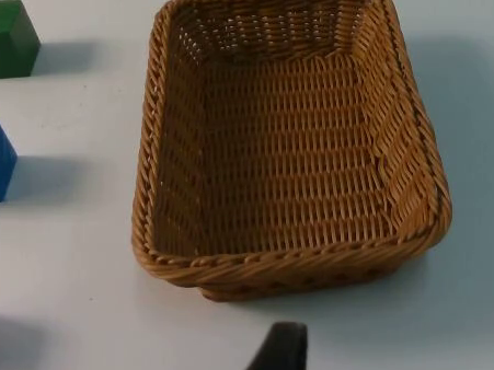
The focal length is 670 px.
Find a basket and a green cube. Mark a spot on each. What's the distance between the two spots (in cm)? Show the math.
Basket: pixel (291, 172), depth: about 51.7 cm
Green cube: pixel (11, 42), depth: about 58.3 cm
Gap across the image: about 27.1 cm
Depth gap = 58.3 - 51.7 = 6.6 cm
Total distance = sqrt(gap across the image^2 + depth gap^2) = sqrt(27.1^2 + 6.6^2) = 27.9 cm
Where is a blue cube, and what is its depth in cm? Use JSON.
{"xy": [3, 159], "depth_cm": 51.5}
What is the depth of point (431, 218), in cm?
40.9
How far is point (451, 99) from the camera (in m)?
0.576
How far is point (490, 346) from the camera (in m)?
0.421
